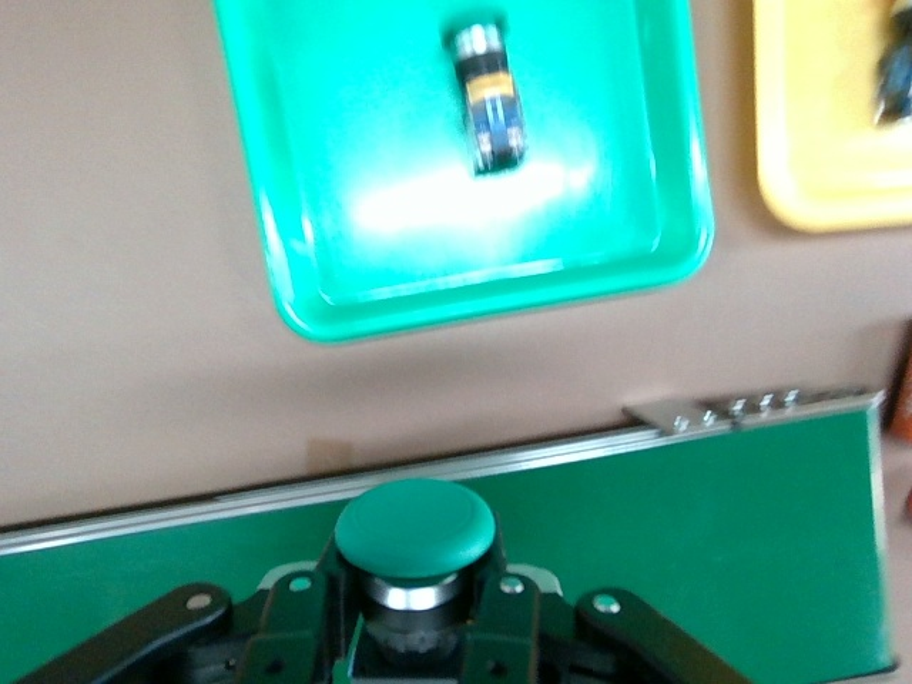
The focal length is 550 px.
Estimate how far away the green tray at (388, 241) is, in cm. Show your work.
True size ≈ 25.2 cm
Opposite edges: (250, 173), (701, 122)
Size in pixels = √((701 - 250)² + (173 - 122)²) = 454 px
Depth = focal length · true size / size in pixels = 550 · 25.2 / 454 = 30.5 cm
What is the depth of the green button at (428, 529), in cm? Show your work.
True size ≈ 3.8 cm
Opposite edges: (337, 529), (493, 529)
Size in pixels = 493 - 337 = 156 px
Depth = focal length · true size / size in pixels = 550 · 3.8 / 156 = 13.4 cm
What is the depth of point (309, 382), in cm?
33.9
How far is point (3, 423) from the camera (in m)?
0.335
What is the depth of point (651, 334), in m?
0.343
